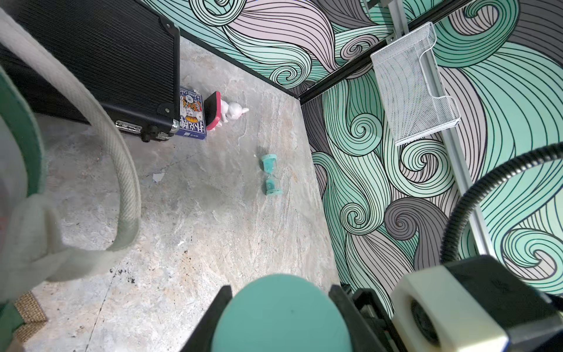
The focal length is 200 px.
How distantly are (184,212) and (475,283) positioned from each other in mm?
375

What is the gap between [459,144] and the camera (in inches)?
21.47

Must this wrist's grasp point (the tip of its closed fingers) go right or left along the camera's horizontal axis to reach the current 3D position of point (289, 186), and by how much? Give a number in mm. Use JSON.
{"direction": "right", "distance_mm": 37}

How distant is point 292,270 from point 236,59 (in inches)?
23.41

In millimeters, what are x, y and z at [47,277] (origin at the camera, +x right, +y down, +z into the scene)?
(-99, 39, 84)

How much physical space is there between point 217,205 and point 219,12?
420 millimetres

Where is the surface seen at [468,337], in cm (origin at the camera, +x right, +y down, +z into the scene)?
(7.4, 5.7, 7.6)

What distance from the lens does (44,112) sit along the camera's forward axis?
24.6 centimetres

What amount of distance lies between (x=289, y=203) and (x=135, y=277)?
401 mm

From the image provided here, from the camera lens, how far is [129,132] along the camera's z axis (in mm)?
310

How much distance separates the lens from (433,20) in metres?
0.577

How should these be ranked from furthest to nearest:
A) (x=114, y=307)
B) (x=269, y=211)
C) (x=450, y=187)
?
(x=450, y=187) → (x=269, y=211) → (x=114, y=307)

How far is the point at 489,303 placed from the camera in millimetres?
82

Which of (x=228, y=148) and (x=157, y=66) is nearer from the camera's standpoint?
(x=157, y=66)

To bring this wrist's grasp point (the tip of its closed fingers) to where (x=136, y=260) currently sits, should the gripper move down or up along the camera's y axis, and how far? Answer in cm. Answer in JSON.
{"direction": "down", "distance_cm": 6.1}

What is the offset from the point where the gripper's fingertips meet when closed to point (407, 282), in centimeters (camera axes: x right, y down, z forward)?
(6.5, -0.3, 0.3)

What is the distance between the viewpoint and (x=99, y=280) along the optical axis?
257 millimetres

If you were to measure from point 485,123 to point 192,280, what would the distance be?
0.793 meters

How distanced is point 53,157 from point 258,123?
0.419 meters

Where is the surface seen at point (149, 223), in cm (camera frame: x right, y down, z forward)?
(-20.5, 6.5, 31.4)

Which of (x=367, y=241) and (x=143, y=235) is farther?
(x=367, y=241)

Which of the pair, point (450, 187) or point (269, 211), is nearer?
point (269, 211)

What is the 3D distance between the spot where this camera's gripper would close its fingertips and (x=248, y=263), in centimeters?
36.9

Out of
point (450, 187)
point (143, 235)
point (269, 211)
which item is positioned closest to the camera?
point (143, 235)

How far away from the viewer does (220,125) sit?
0.448m

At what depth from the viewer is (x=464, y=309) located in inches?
3.23

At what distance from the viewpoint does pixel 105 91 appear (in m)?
0.257
